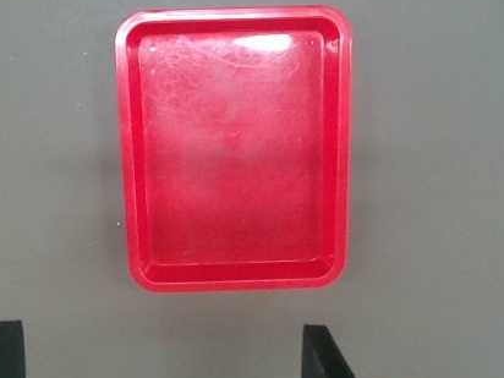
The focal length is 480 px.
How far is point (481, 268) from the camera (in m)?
0.607
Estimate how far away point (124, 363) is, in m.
0.632
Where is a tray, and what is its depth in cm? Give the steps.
Position in the image: (234, 149)
Edge pixels: (232, 9), (242, 289)
Apparent size = sqrt((242 - 232)**2 + (289 - 9)**2) = 280 px
True size ~ 33.0 cm
Depth = focal length * true size / apparent size = 480 * 33.0 / 280 = 56.6 cm
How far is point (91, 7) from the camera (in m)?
0.549
